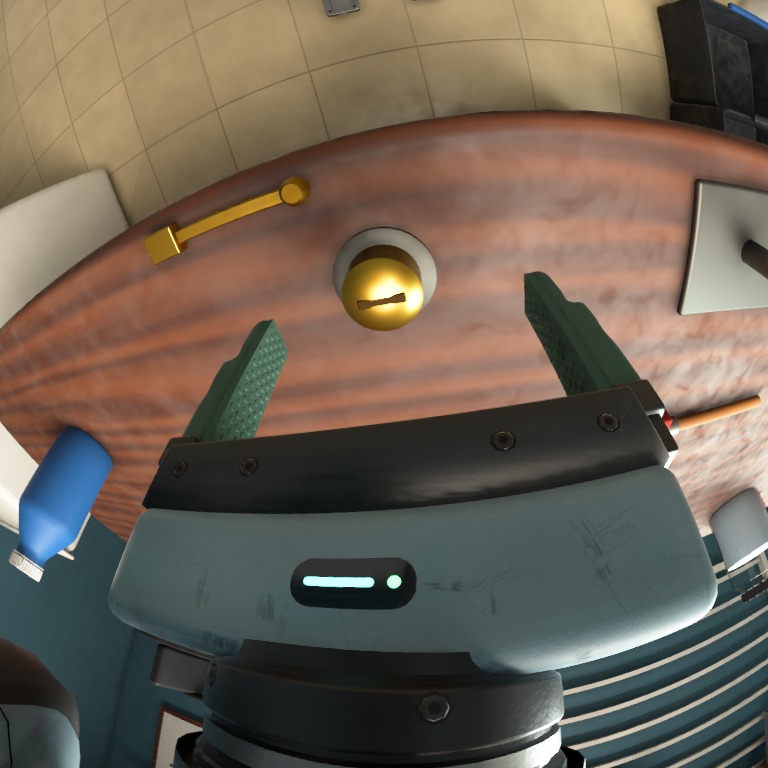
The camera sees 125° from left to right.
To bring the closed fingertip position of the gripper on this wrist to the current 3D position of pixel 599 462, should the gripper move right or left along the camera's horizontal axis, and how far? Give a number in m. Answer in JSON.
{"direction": "right", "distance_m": 0.030}

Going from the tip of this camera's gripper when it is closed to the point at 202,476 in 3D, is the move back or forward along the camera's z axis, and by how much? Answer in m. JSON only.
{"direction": "back", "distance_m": 0.081}

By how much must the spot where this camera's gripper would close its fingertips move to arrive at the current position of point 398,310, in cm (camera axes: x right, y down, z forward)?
(0.2, -1.1, 4.9)

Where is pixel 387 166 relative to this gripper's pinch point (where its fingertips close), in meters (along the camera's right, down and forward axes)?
(-0.004, -0.095, 0.027)

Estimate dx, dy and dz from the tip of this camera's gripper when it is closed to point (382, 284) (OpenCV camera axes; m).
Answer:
(-0.007, -0.024, 0.039)

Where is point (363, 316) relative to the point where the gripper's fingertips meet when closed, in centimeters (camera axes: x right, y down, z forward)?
(-1.8, -0.9, 5.3)

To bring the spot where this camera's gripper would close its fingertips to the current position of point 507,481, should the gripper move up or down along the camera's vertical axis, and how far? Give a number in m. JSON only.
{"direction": "down", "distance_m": 0.046}

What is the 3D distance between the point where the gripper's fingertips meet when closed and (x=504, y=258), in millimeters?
107

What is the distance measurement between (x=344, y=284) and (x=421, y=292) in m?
0.04

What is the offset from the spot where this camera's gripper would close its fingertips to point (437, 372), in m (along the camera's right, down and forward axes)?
(0.036, 0.022, 0.124)

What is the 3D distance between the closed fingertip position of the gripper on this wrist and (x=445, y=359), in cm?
12.3

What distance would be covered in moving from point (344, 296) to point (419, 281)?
0.145 ft

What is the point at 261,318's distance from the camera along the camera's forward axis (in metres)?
0.25

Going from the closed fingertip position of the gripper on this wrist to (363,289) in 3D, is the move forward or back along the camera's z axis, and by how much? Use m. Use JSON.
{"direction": "forward", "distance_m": 0.042}

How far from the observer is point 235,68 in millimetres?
653

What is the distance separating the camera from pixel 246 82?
27.09 inches

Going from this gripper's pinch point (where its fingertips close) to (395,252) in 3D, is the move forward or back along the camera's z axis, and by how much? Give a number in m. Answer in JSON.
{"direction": "forward", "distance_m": 0.045}

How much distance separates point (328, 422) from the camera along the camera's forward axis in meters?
0.32

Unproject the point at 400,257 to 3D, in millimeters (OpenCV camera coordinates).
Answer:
(9, -72, 191)

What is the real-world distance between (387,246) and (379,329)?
5.1 cm
